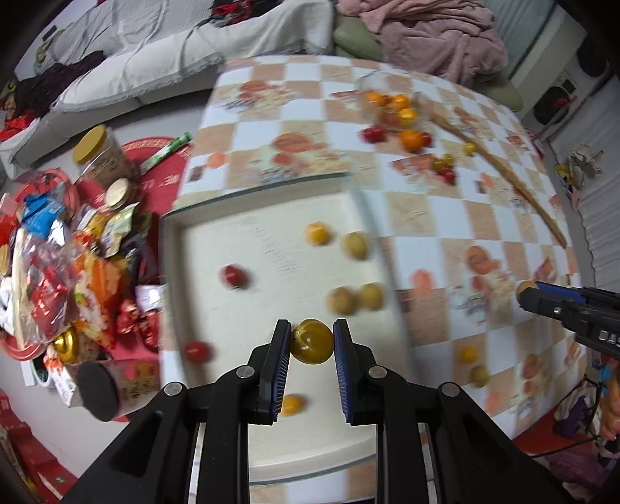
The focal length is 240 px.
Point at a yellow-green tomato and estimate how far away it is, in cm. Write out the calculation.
Position in the image: (312, 341)
Endpoints: (312, 318), (312, 365)
Size in the image = 365 - 318 = 47 px
Actual size ~ 2.4 cm
Distance = focal length * actual size / size in the image = 240 * 2.4 / 47 = 12.3 cm
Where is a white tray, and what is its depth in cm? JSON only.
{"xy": [172, 240], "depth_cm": 22.9}
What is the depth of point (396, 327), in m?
0.231
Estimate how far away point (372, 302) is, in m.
0.223
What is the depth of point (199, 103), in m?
1.009
